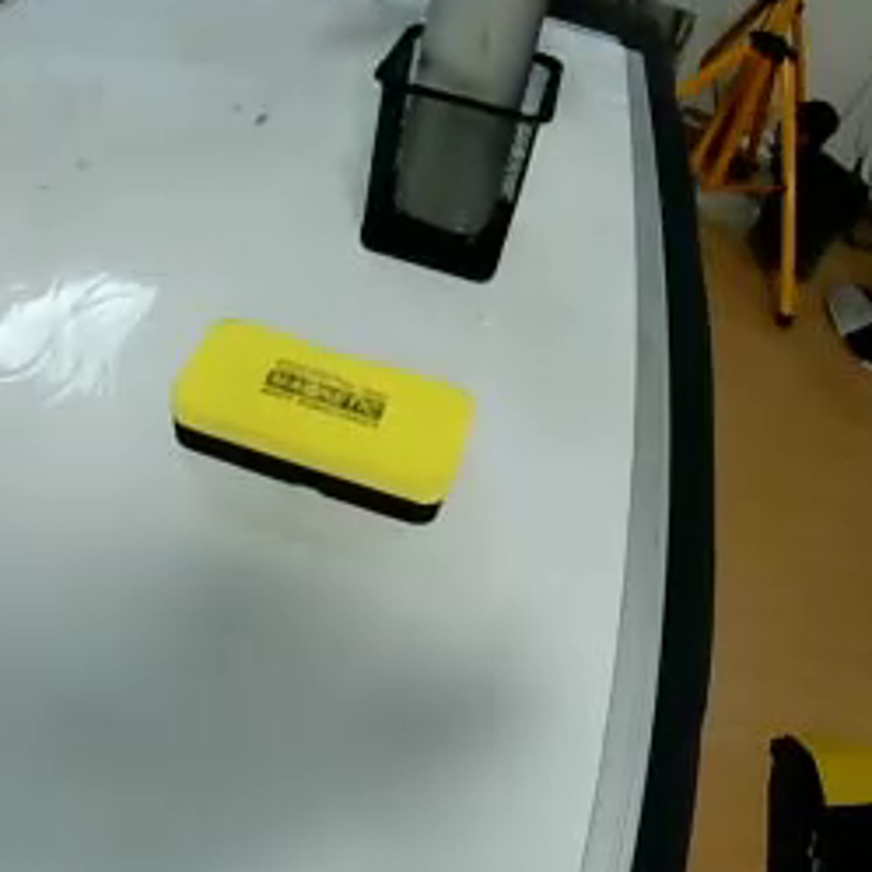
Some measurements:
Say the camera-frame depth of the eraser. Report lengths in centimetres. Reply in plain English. From the lens, the eraser is about 27.2 cm away.
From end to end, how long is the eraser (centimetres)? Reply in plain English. The estimated length of the eraser is 11.1 cm.
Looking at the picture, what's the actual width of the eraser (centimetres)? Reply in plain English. The real width of the eraser is roughly 5.2 cm.
